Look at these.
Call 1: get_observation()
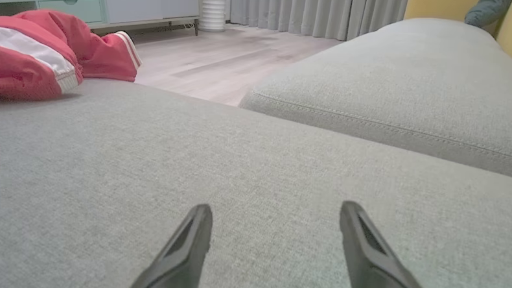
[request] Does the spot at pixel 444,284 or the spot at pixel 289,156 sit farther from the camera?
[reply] the spot at pixel 289,156
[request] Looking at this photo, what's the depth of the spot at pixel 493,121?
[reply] 42.6 cm
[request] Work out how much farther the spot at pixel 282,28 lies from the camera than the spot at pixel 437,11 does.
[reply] 159.4 cm
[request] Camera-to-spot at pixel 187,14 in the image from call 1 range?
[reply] 300.7 cm
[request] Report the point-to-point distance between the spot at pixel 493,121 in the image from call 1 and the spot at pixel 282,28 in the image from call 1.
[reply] 372.7 cm
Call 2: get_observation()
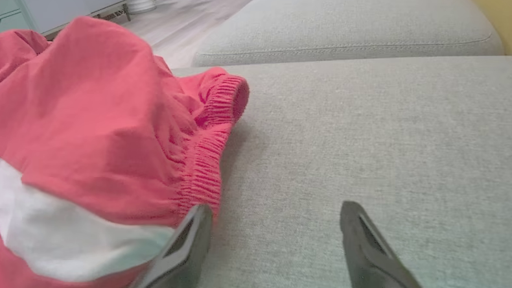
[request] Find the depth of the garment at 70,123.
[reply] 17.3 cm
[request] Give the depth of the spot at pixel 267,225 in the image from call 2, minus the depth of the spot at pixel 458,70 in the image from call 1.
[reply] -46.7 cm
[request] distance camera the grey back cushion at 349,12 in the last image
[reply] 60.1 cm
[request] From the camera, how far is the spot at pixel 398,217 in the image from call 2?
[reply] 15.1 cm
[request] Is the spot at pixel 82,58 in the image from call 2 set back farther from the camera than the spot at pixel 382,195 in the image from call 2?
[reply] yes
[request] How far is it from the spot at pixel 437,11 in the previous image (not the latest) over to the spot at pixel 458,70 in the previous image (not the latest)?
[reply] 207.7 cm
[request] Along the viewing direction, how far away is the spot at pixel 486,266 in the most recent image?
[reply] 12.2 cm
